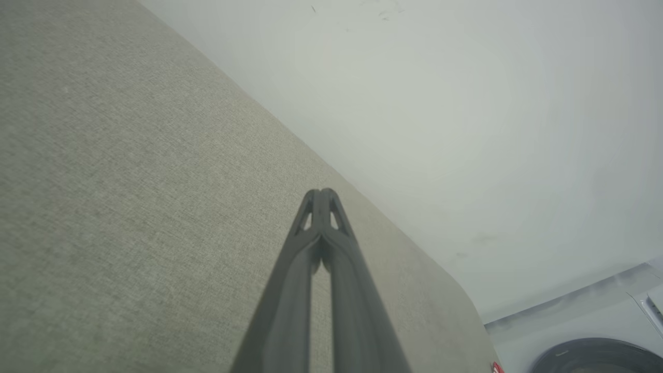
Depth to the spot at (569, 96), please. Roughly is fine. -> About 57 centimetres
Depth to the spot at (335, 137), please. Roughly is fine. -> About 65 centimetres
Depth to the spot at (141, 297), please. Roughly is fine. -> About 15 centimetres
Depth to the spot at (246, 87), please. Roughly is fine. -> About 59 centimetres
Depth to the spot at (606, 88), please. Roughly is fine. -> About 56 centimetres
